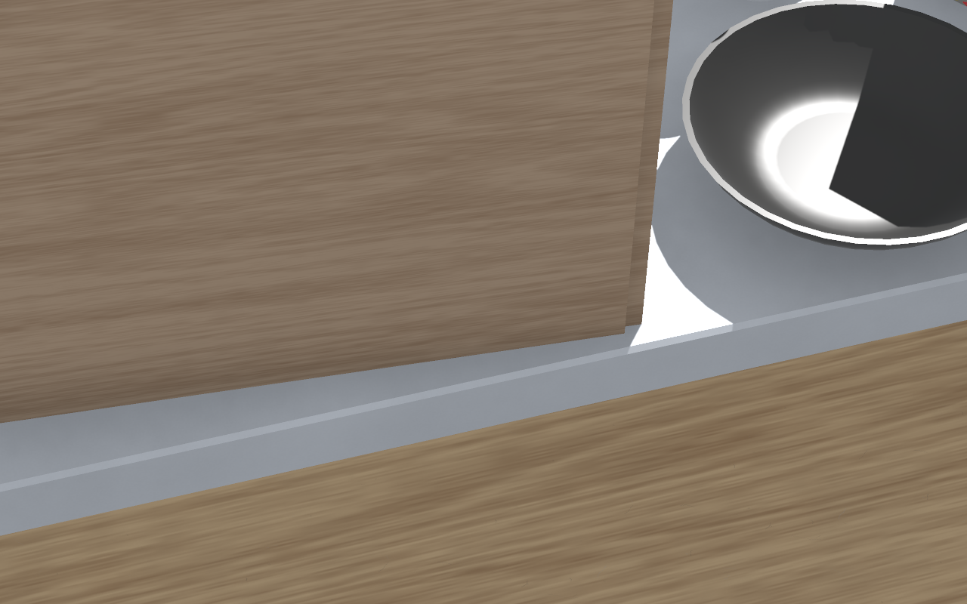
Can you tell how far the bowl at pixel <838, 121> is from the camera, in centimeters? -> 98 cm
Is point <130, 307> further back in the scene than point <431, 592>? -> no
Compare point <49, 332> with point <112, 559>: which one is closer to the camera? -> point <49, 332>
Measure how far the bowl at pixel <838, 121> and point <543, 546> are from each other. (Unit: centimeters) -> 78 cm
Depth reading at point <296, 539>, in centimeters? -> 171 cm
What's the length of the vector from point <296, 539> to point <49, 332>, in centimeters? -> 89 cm
Find the distance between point <431, 592> and point <130, 307>. (Unit: centimeters) -> 88 cm
the depth at point <339, 273>, in centimeters? -> 84 cm
